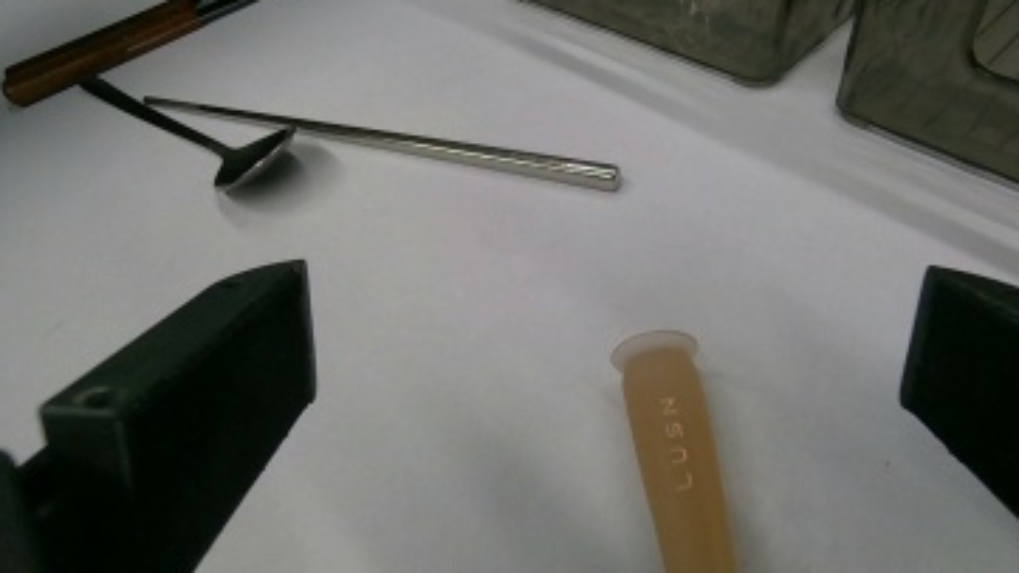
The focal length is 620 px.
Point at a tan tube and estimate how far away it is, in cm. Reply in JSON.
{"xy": [681, 461], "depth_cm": 12.6}
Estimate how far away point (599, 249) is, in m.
0.186
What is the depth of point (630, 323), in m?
0.167
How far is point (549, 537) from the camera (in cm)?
13.4
